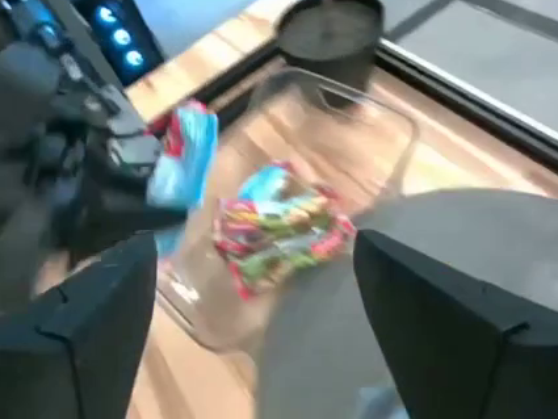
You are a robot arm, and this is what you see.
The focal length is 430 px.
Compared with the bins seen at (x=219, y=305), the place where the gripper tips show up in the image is higher.
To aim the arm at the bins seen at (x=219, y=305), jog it 0.017 m left and 0.213 m down.
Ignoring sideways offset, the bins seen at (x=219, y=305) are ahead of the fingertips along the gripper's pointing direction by 0.266 m.
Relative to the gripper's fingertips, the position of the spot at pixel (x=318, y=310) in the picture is lower.
